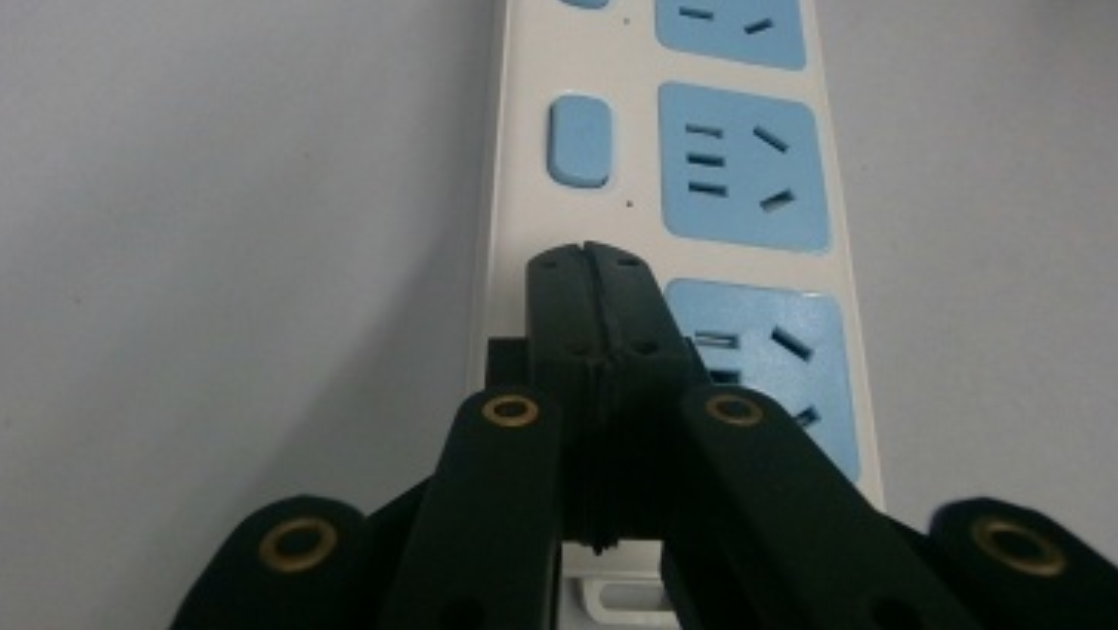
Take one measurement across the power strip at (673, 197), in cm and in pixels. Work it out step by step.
Real size: about 7.0 cm
Endpoints: (489, 197), (841, 197)
Size in the image = 841 - 489 = 352 px
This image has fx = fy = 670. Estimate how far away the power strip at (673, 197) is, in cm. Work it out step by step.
Depth = focal length * real size / size in the image = 670 * 7.0 / 352 = 13.3 cm
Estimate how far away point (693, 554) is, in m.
0.069
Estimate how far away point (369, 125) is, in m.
0.151
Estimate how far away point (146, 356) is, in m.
0.125
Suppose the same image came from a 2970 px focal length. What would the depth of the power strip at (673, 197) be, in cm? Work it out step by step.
Depth = focal length * real size / size in the image = 2970 * 7.0 / 352 = 59.1 cm
